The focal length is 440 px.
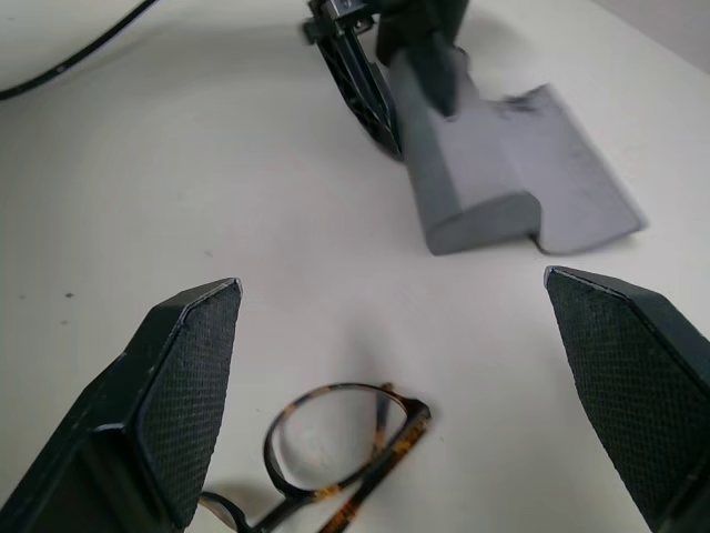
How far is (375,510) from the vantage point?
0.146 metres

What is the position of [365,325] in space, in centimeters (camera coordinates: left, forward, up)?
(-0.6, 19.0, -2.6)

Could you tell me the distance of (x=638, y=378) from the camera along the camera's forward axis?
0.228 ft

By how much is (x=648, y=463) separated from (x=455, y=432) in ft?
0.333

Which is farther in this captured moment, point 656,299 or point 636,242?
point 636,242

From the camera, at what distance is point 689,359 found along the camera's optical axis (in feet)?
0.202

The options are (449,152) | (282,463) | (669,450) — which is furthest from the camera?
(449,152)

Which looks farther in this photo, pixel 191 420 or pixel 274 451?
pixel 274 451

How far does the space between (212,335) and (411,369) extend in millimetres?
113

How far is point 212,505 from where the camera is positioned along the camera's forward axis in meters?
0.142

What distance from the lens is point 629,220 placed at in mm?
242

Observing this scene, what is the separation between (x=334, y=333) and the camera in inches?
7.32

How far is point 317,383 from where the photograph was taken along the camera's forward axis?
17.2 cm

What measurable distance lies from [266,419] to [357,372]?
40mm

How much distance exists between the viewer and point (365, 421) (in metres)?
0.165

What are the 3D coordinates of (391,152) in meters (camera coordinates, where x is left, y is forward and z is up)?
(-0.024, 0.262, 0.068)

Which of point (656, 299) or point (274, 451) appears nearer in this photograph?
point (656, 299)

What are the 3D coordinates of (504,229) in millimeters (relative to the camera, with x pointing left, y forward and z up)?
(-75, 215, 18)

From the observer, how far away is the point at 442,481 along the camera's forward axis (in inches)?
6.01

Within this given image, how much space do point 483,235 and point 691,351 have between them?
155mm

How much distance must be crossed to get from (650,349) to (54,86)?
1.119 ft

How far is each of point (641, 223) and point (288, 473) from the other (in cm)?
22.4

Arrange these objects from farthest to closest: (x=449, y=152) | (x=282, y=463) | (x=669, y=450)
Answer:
1. (x=449, y=152)
2. (x=282, y=463)
3. (x=669, y=450)
